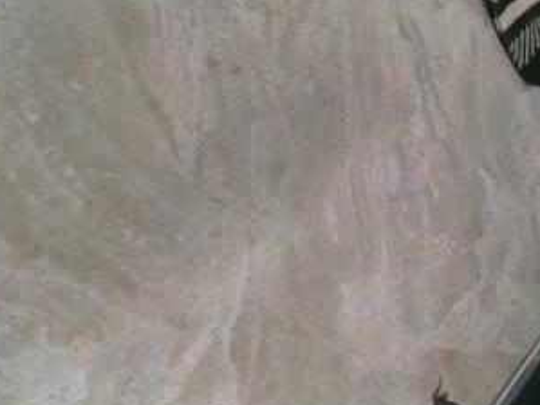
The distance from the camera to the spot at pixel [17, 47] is 0.282 metres.
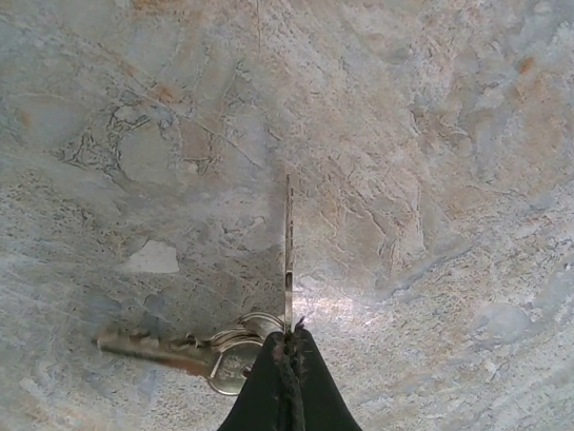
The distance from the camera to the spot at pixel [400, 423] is 0.131 metres.
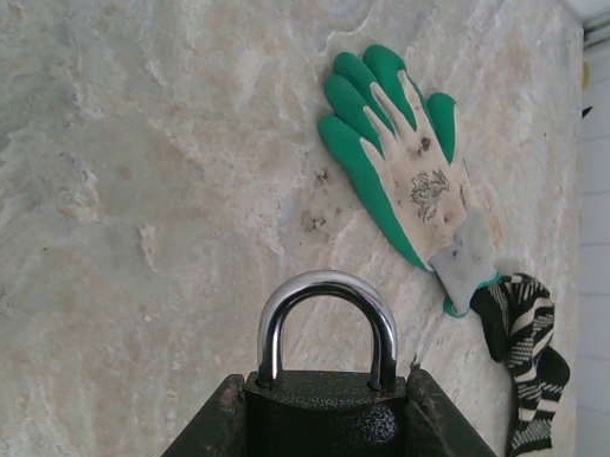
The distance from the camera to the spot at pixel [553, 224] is 0.500 metres.
